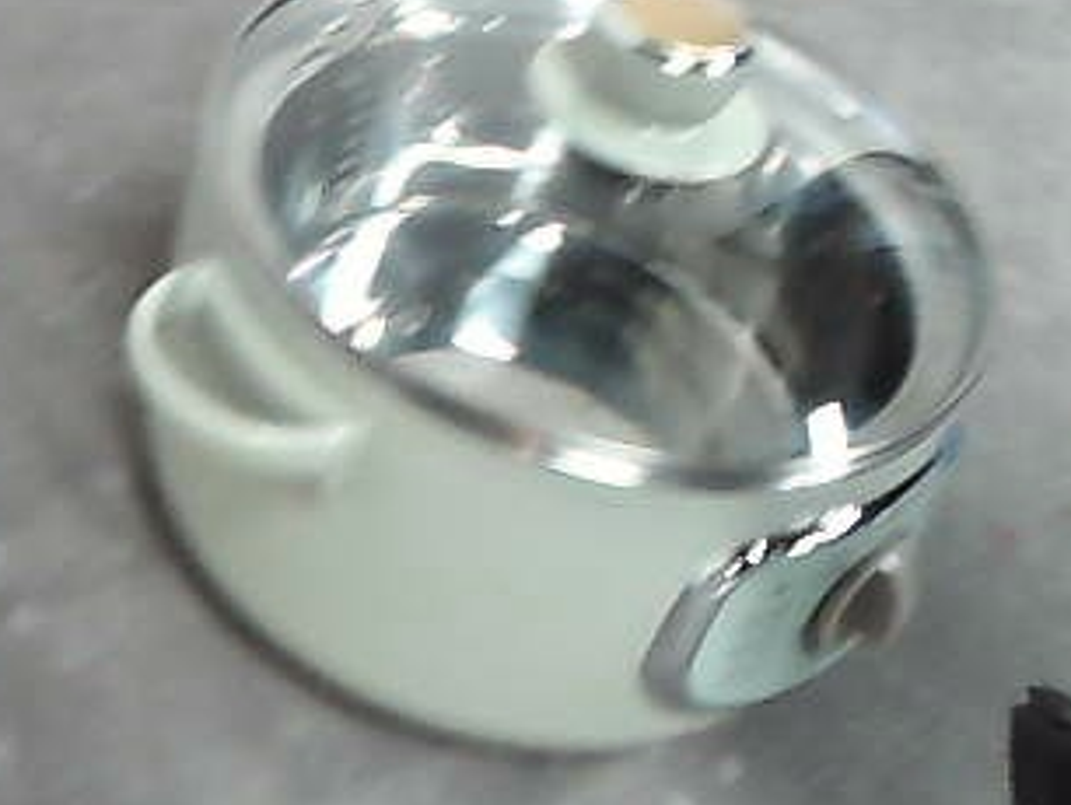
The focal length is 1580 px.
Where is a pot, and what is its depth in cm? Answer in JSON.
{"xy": [551, 348], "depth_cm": 57.8}
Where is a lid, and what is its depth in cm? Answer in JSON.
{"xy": [645, 288], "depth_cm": 56.5}
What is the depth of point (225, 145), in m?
0.436
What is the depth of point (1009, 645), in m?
0.568
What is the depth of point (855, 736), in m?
0.522
